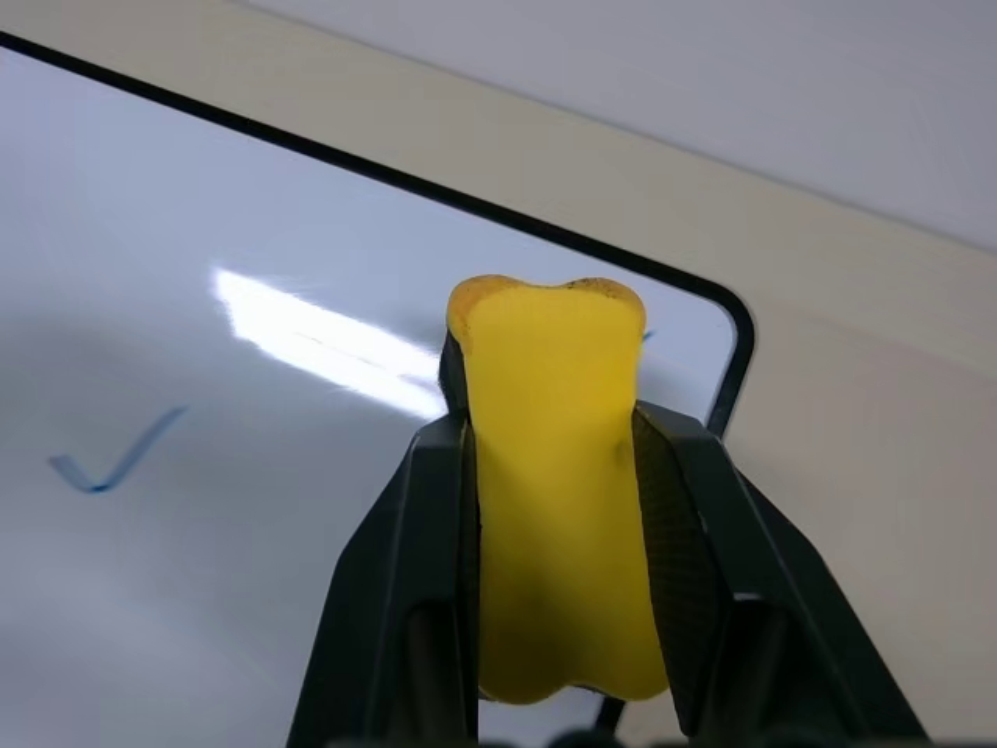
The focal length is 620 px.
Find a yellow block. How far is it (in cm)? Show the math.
Pixel: (555, 513)
Endpoints: (545, 285), (569, 685)
Apparent span = sqrt((569 - 545)^2 + (685 - 285)^2) = 401 px
Actual span ≈ 6.1 cm
Distance = focal length * actual span / apparent span = 620 * 6.1 / 401 = 9.4 cm
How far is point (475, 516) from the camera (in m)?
0.083
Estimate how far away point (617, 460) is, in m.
0.097
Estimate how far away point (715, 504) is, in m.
0.070
